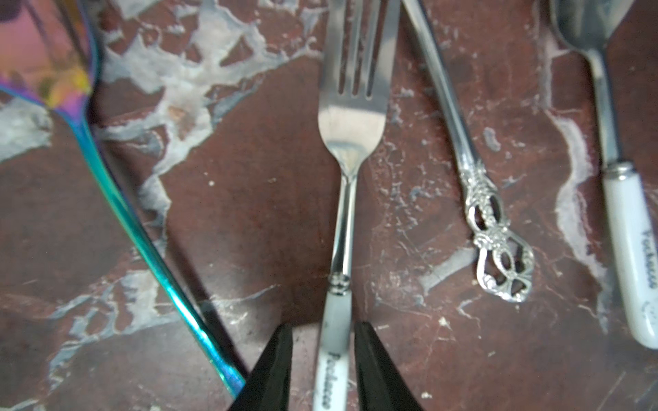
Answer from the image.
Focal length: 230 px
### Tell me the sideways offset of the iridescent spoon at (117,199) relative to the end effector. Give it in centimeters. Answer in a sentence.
The sideways correction needed to align the end effector with the iridescent spoon at (117,199) is 6.5 centimeters left.

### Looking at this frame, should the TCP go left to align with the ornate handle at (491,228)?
no

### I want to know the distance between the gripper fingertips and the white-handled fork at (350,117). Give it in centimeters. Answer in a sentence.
The gap from the gripper tips to the white-handled fork at (350,117) is around 8.0 centimeters.

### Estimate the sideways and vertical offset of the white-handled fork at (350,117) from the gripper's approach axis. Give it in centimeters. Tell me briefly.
Shift 0.9 centimeters right and 7.7 centimeters up.

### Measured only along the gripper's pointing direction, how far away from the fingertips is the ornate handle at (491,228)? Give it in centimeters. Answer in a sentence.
The ornate handle at (491,228) lies ahead of the gripper tips, along the gripper axis, by 1.7 centimeters.

